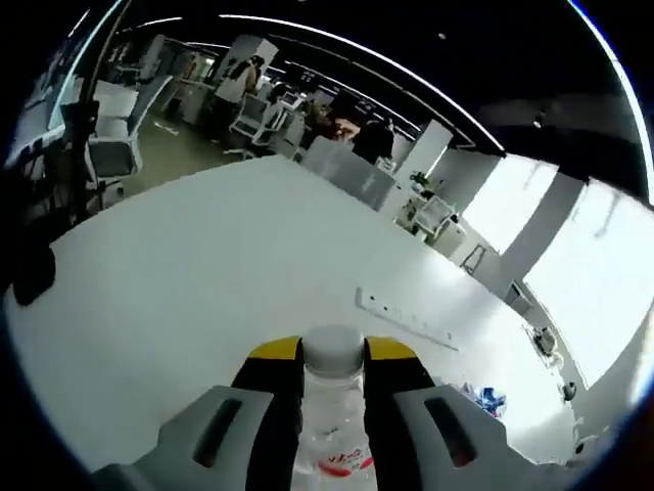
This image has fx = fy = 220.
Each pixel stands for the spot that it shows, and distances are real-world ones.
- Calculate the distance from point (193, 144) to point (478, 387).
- About 3332 millimeters.
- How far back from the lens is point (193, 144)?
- About 2223 millimeters.
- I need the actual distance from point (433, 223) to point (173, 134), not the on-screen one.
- About 4172 millimeters.
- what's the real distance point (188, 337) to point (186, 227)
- About 188 millimeters.
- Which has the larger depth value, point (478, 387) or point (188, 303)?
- Point (478, 387).
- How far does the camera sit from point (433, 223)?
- About 3095 millimeters.
